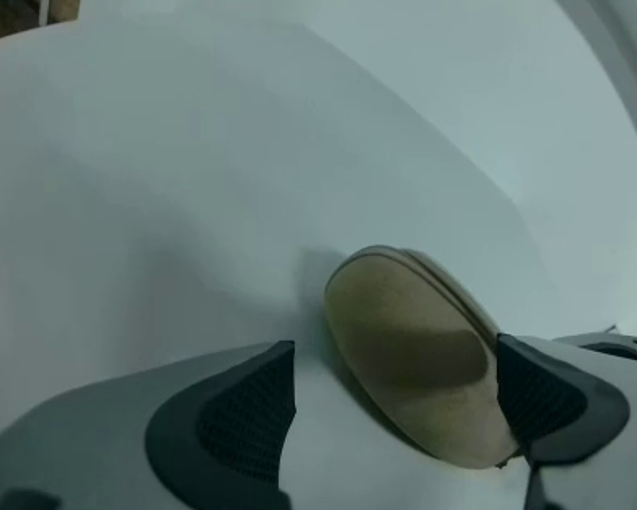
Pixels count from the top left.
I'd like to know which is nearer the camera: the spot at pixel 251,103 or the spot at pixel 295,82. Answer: spot at pixel 251,103
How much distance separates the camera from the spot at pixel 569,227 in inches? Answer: 28.3
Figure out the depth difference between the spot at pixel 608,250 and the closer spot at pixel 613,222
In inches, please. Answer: 3.7
